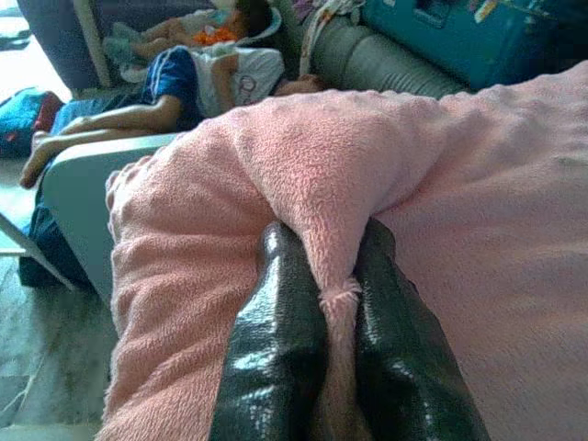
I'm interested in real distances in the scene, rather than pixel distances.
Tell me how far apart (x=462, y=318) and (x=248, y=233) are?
0.202 ft

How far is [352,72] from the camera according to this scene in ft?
3.709

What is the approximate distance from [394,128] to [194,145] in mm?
65

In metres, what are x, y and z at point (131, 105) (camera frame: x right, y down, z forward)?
(-0.470, -0.330, 1.039)

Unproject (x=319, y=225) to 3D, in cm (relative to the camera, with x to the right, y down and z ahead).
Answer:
(0.4, 0.1, 7.0)

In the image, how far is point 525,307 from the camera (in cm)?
9.5

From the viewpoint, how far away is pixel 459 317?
0.305 feet

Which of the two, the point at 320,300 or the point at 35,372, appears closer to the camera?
the point at 320,300

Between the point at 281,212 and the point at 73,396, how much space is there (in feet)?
2.954

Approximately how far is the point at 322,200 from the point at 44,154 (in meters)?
1.028

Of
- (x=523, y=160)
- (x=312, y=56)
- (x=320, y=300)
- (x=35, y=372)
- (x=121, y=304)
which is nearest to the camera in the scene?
(x=320, y=300)

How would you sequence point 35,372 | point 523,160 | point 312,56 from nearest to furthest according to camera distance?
1. point 523,160
2. point 35,372
3. point 312,56

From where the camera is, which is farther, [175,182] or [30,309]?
[30,309]

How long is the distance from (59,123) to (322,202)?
1200 millimetres

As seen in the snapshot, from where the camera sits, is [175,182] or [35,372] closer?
[175,182]

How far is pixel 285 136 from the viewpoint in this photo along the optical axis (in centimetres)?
9.7

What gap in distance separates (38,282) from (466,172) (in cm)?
101.6

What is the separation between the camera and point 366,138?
8.8 centimetres

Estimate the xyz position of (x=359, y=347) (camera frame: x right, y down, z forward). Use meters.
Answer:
(0.010, 0.020, 0.059)

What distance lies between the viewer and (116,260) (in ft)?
0.375

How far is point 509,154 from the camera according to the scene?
13.4cm

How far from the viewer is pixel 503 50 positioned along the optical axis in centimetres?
75.6

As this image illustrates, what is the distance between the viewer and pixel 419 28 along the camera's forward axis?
94.6cm
